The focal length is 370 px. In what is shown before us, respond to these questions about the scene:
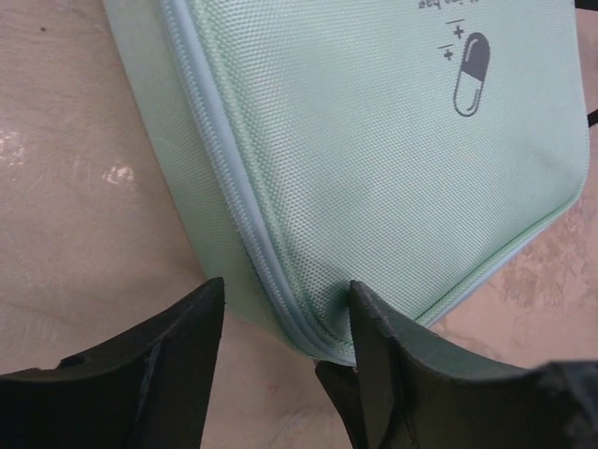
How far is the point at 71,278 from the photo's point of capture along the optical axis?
0.563ft

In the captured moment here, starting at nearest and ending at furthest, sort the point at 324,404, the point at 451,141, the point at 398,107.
1. the point at 398,107
2. the point at 451,141
3. the point at 324,404

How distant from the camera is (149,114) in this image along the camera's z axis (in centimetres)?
15.6

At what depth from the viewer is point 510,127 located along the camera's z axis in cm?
19.2

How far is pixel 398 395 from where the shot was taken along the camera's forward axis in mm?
72

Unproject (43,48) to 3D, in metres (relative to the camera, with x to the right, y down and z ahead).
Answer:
(-0.119, -0.081, 0.164)

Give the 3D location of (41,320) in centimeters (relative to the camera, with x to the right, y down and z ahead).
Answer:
(-12.1, 4.3, 16.6)

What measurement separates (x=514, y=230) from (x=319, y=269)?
5.23 inches

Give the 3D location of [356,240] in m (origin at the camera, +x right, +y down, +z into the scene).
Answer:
(0.020, 0.005, 0.142)

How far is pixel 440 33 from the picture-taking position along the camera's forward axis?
16.1cm

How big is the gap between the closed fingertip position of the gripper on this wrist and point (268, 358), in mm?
100

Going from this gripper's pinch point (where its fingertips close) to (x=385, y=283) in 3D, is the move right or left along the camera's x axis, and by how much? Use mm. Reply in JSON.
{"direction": "right", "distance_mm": 42}

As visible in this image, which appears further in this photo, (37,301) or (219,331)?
(37,301)

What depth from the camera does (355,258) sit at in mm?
143

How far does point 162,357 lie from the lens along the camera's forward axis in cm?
8.0

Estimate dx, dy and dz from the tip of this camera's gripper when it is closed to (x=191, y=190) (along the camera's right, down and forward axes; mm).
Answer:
(-39, -40, 3)

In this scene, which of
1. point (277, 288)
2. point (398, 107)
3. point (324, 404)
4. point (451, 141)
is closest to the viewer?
point (277, 288)

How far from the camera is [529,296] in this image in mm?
395

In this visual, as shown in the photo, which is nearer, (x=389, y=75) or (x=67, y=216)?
(x=389, y=75)

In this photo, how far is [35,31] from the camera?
0.162m

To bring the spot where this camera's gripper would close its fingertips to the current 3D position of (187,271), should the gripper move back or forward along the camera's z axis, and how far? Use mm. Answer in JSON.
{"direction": "forward", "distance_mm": 52}

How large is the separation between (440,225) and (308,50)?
0.097m

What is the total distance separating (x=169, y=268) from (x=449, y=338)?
0.252m

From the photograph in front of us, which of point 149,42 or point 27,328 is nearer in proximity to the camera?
point 149,42

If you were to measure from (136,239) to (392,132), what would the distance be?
13.6 cm

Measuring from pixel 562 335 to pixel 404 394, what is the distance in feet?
1.600

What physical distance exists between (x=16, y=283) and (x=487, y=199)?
22.7 centimetres
